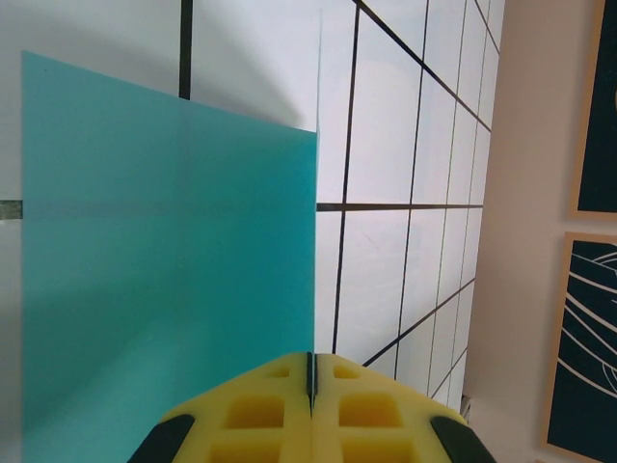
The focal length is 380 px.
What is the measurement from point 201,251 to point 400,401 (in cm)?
7.8

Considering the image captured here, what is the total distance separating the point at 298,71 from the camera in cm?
15.2

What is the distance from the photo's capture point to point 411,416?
0.209ft

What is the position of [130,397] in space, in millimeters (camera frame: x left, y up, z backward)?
(50, -46, -107)

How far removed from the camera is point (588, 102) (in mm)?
493

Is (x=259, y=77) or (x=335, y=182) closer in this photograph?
(x=259, y=77)

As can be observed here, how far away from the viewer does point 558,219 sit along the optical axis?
0.52 meters

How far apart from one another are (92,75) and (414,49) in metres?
0.22

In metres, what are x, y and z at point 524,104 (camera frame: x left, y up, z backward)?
(-0.306, 0.181, -0.529)

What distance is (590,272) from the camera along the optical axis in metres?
0.51

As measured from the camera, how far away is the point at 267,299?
0.15 meters

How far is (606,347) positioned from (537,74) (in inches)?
14.99

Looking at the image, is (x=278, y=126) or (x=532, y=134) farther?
(x=532, y=134)

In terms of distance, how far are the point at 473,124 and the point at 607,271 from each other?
0.923ft

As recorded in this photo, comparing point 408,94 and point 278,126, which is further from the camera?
point 408,94

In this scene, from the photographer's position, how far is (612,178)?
487 mm

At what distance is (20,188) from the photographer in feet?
0.26
